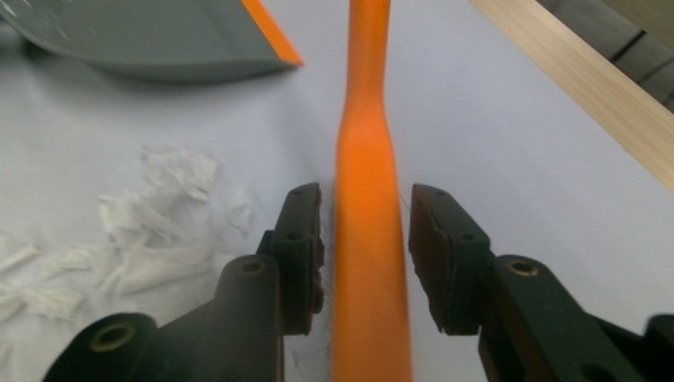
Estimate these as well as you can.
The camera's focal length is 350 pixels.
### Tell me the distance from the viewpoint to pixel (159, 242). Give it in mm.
Roughly 170mm.

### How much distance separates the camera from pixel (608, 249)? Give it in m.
Its depth is about 0.193m.

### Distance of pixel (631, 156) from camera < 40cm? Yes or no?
yes

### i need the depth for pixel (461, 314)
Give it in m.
Looks like 0.074m.

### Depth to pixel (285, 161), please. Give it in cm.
Looks like 19.9cm.

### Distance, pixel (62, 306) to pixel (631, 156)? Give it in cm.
Around 33.4cm, point to point.

